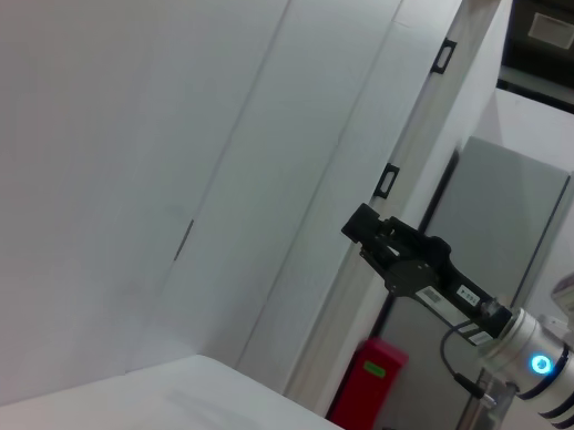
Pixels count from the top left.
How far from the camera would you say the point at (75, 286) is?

47.6 centimeters

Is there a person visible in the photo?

No, there is no person visible in the photo.

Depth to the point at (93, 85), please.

39.4 centimeters

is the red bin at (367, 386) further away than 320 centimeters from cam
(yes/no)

no

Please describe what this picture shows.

The picture shows a tilted view of an empty white surface beside pale panels, with a robotic arm bearing a black gripper and a glowing blue light on the right, and a red object behind it.

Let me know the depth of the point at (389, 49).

93.5 centimeters

